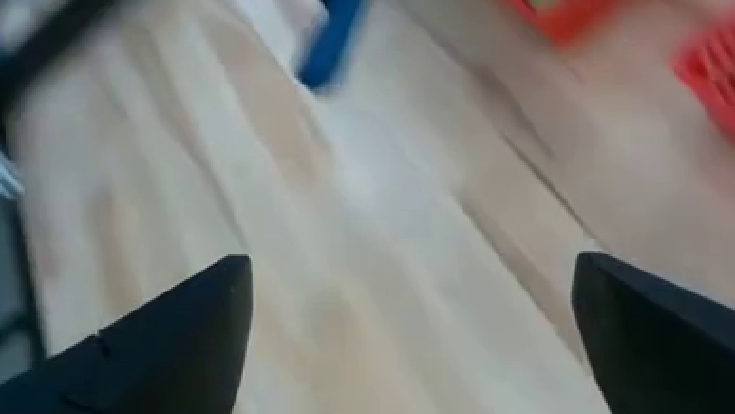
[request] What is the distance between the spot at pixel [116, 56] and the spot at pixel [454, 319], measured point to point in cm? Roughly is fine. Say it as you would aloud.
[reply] Forty-four centimetres.
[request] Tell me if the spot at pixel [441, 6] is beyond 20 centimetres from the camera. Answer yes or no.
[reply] Yes.
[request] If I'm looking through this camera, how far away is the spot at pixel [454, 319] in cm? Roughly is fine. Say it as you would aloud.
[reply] Thirty-four centimetres.
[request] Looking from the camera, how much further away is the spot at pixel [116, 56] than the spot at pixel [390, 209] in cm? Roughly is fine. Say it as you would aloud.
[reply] Twenty-one centimetres.
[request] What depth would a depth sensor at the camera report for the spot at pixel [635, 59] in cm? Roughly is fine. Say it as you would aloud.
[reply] Thirty-four centimetres.
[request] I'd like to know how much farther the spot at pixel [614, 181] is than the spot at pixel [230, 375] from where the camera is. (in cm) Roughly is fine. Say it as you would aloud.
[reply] Twenty-three centimetres.
